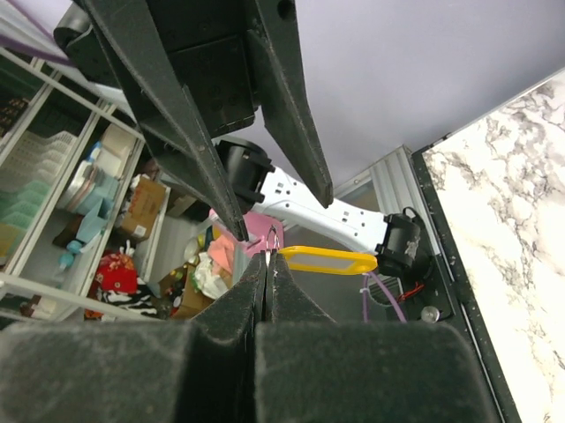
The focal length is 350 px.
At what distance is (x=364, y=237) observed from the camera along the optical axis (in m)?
0.512

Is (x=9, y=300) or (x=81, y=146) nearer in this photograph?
(x=9, y=300)

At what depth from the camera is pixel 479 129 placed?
2.149 ft

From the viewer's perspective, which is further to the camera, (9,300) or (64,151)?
(64,151)

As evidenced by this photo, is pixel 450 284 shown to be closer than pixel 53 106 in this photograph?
Yes

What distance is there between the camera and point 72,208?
2.101 metres

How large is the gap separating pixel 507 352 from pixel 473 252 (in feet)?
0.518

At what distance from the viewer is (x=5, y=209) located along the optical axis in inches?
69.45

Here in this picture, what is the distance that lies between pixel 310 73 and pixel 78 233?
6.428ft

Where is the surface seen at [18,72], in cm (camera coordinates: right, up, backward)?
(-163.1, 86.5, -210.2)

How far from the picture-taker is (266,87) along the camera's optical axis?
17.0 centimetres

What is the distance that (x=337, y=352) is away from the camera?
32mm

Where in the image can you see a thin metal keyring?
(275, 238)

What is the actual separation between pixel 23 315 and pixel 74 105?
4.581 ft

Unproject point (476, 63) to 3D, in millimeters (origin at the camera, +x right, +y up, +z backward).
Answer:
(345, 271, -617)

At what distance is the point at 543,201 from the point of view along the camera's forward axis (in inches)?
20.44

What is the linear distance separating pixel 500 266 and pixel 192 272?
6.418 feet

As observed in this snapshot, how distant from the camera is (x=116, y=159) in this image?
2.370m
